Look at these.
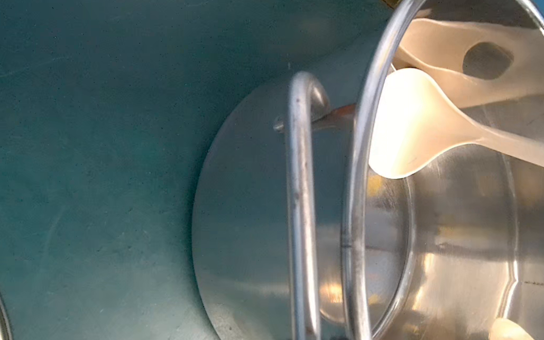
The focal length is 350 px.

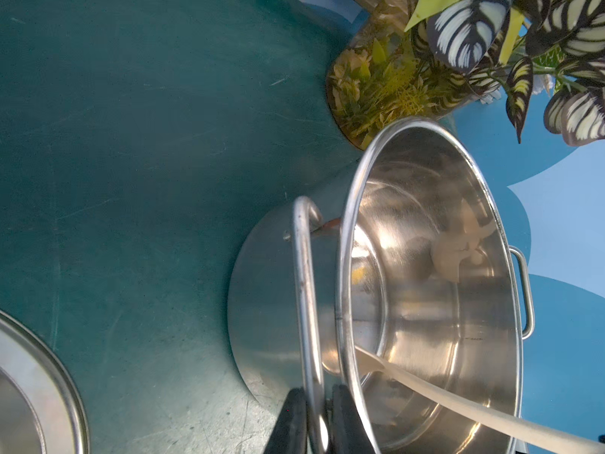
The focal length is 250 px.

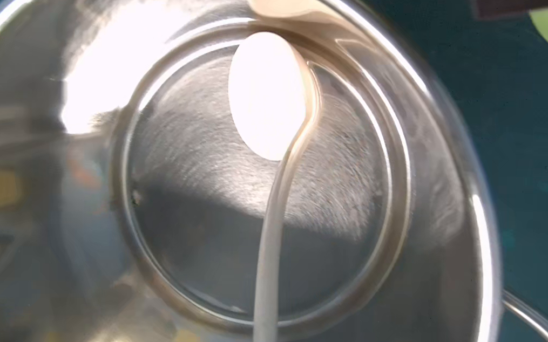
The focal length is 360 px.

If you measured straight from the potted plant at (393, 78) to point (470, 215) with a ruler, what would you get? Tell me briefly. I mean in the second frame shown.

Around 0.178 meters.

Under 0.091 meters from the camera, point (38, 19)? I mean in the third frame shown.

Nope

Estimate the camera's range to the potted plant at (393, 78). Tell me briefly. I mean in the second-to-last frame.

That's 0.307 meters.

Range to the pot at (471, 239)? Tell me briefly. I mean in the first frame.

Close to 0.311 meters.

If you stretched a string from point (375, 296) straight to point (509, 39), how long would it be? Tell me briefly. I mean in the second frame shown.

~0.276 meters

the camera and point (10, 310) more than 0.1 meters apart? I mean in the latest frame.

Yep

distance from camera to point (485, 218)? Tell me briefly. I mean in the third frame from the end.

Close to 0.301 meters.

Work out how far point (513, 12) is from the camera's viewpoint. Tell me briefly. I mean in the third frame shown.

It's 0.095 meters away.

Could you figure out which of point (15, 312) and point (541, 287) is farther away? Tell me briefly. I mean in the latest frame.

Point (541, 287), it's more distant.

